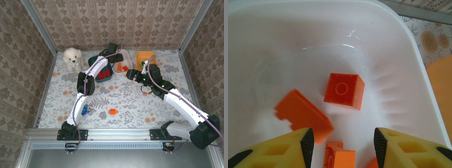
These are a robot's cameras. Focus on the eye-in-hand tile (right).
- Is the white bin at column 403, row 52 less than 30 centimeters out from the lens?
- yes
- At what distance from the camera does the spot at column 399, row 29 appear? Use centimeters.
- 13.6 centimeters
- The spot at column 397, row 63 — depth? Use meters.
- 0.156 meters
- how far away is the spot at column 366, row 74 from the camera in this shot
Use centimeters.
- 17.2 centimeters
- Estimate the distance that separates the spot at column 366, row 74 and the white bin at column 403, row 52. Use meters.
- 0.048 meters
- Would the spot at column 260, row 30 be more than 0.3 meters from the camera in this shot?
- no
